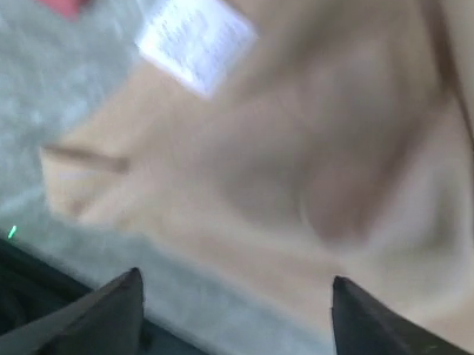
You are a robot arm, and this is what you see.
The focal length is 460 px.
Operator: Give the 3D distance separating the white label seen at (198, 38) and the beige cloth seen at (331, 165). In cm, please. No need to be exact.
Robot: 7
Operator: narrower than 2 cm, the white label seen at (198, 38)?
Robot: No
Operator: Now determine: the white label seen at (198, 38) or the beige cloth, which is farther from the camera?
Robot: beige cloth
